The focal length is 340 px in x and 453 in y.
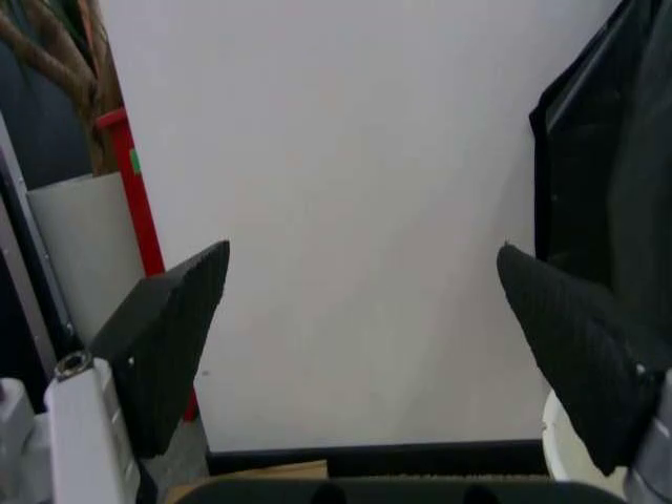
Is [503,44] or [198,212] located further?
[198,212]

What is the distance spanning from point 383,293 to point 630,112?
1.199ft

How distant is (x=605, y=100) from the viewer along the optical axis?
41.8 cm

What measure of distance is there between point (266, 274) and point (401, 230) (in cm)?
23.6

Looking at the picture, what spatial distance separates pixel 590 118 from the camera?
423 millimetres

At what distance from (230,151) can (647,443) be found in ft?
1.809

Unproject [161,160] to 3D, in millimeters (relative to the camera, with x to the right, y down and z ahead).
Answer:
(-293, -120, 568)

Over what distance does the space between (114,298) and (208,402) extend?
403 mm

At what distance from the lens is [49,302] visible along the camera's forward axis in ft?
2.842

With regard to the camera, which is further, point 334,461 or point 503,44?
point 334,461

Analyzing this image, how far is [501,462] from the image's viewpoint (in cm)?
60.3

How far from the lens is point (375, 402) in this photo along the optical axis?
61.9 cm

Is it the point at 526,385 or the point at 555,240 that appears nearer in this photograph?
the point at 555,240

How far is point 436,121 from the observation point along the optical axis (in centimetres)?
48.9

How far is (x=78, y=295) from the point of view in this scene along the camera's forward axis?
2.869ft

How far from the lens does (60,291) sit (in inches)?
35.24

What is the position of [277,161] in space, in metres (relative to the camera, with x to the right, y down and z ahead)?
(-0.091, -0.111, 0.538)

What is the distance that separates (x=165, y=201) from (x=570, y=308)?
2.016 ft

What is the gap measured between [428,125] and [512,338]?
0.291 m

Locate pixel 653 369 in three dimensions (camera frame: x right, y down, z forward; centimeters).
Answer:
(6.5, 1.8, 7.0)

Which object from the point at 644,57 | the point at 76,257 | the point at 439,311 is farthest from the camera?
the point at 76,257

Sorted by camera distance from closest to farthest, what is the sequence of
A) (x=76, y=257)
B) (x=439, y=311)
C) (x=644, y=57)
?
(x=644, y=57) < (x=439, y=311) < (x=76, y=257)

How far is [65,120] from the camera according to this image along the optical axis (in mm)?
1032
